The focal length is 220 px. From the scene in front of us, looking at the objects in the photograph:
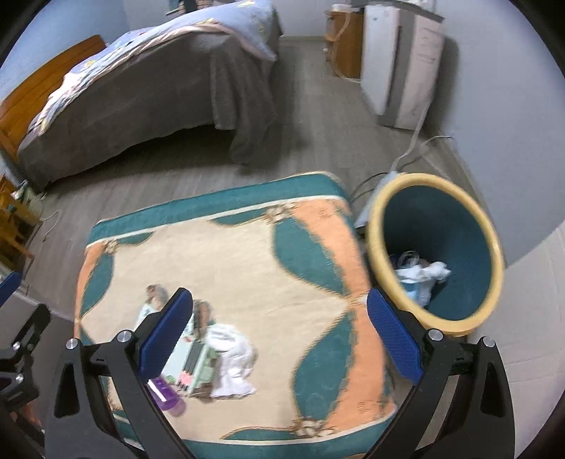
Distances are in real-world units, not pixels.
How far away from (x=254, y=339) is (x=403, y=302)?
0.18 metres

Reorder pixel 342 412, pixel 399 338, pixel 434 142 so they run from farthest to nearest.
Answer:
pixel 434 142
pixel 342 412
pixel 399 338

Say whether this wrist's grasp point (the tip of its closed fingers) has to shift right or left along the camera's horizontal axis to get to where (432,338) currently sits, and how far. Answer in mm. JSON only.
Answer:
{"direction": "right", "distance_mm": 56}

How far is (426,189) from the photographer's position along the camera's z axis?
1.012 ft

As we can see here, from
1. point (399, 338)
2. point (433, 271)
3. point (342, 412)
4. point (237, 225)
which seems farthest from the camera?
point (433, 271)

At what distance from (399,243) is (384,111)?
25.94 inches

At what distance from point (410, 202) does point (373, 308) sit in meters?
0.30

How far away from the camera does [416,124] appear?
758 mm

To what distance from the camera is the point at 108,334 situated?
0.788 ft

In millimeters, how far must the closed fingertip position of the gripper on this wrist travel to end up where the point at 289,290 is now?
138

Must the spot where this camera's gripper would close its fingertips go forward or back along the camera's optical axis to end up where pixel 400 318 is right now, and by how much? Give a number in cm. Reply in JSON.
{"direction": "back", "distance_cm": 5.3}

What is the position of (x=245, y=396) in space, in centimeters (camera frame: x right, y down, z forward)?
(-3.9, 19.3, 19.8)

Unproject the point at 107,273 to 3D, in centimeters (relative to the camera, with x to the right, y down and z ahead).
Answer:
(-31.1, 7.6, 29.7)

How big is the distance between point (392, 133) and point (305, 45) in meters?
1.99

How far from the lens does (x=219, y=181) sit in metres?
0.70

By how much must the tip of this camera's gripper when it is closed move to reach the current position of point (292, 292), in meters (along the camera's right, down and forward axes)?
(0.014, 0.038, 0.131)

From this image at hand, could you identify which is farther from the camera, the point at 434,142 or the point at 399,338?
the point at 434,142

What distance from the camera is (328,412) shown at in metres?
0.17

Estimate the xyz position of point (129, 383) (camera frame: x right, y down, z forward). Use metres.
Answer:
(-0.045, 0.046, 0.041)

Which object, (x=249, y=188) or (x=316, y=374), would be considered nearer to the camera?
(x=316, y=374)

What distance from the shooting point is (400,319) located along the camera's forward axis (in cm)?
7.6

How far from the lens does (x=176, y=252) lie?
30.7cm

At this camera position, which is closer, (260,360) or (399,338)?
(399,338)

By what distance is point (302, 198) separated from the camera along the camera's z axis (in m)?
0.32

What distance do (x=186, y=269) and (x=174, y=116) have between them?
1.941 feet

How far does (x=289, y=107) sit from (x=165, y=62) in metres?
0.63

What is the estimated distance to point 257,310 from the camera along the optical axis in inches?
10.03
